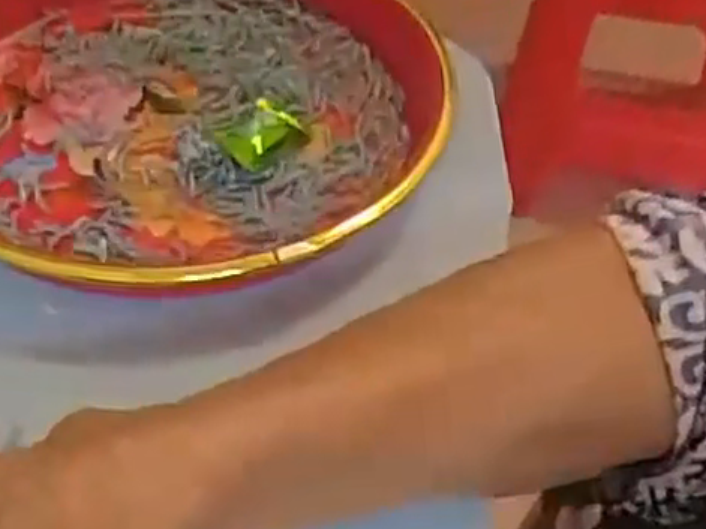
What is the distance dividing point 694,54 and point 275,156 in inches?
54.82

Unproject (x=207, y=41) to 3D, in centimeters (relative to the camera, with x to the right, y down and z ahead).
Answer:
(-6.5, -9.9, 44.8)

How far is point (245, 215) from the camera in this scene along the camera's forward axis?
37.6 cm

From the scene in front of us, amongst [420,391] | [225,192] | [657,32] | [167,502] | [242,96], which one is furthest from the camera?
[657,32]

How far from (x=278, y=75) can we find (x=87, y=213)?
0.359 feet

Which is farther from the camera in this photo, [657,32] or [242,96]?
[657,32]

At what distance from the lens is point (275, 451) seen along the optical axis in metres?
0.24

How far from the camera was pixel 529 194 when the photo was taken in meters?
1.73

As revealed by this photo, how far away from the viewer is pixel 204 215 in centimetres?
37.5

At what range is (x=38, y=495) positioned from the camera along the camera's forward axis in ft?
0.67

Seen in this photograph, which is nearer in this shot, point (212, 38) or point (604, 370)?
point (604, 370)

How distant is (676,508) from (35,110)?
28.3 cm

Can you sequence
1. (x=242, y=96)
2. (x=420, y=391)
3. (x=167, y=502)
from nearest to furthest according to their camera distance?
1. (x=167, y=502)
2. (x=420, y=391)
3. (x=242, y=96)

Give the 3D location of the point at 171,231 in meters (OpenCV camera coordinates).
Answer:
(-0.067, -0.012, 0.371)

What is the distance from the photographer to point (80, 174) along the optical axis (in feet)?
1.28

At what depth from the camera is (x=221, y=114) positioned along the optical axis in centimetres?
41.4

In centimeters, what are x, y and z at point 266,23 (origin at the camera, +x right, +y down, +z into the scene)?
(-4.0, -11.0, 46.3)

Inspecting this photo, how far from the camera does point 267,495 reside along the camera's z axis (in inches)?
9.58

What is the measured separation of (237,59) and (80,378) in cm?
17.5

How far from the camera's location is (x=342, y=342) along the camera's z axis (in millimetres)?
284

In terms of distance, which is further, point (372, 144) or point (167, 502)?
point (372, 144)

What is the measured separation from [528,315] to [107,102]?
0.712 feet

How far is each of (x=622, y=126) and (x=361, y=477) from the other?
1519mm
